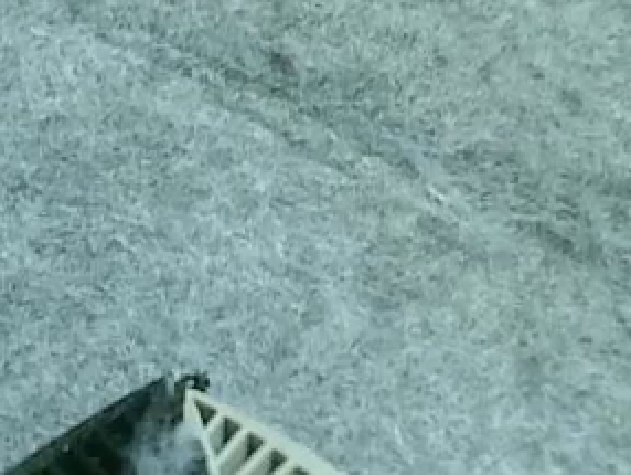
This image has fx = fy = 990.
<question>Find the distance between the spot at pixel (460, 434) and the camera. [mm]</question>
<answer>175 millimeters.</answer>
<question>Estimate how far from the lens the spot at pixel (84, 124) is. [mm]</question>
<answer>191 millimeters.</answer>
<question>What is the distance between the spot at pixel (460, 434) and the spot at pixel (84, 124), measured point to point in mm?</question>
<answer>91 millimeters.</answer>
